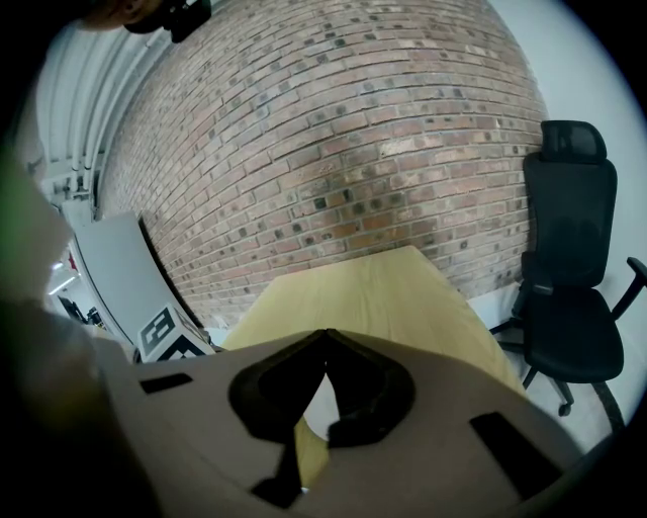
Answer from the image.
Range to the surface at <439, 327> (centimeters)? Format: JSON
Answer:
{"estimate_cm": 21.5}
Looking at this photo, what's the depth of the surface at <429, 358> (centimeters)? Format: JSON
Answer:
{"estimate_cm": 5.9}
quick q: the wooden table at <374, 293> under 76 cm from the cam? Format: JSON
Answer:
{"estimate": true}
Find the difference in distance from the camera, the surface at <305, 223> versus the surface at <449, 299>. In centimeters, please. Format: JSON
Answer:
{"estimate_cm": 33.0}
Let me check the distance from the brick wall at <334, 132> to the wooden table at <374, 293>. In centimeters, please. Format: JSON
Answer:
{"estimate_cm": 52.8}
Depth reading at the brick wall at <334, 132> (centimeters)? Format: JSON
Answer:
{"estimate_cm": 43.4}
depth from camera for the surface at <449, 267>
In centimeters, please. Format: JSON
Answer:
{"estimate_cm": 55.6}
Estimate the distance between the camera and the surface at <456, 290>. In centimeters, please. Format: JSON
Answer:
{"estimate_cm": 26.4}
